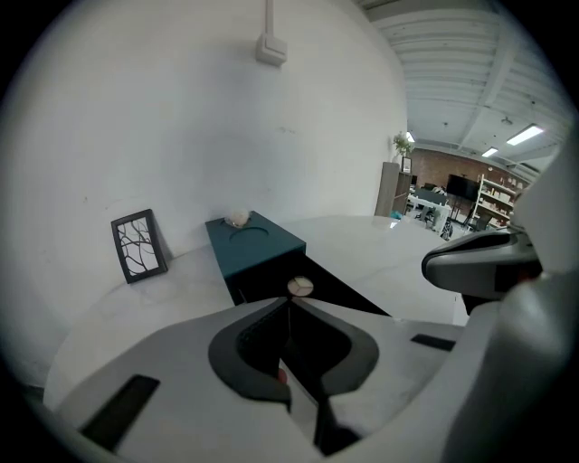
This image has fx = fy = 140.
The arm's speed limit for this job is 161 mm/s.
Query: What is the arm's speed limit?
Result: The arm's speed limit is 161 mm/s.
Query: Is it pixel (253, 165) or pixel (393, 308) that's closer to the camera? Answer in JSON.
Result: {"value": "pixel (393, 308)"}
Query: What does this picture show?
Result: A gripper is reaching toward a small round object at a dark green box on a pale table beside a white wall.
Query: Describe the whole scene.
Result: A pale table stands against a white wall, holding a dark green box with its black drawer pulled out and a black-framed picture of branches. The robot's gripper fills the lower part of the view. In the background on the right is a room with shelves, a screen, a brick wall and ceiling lights.
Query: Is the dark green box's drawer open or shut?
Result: It's open.
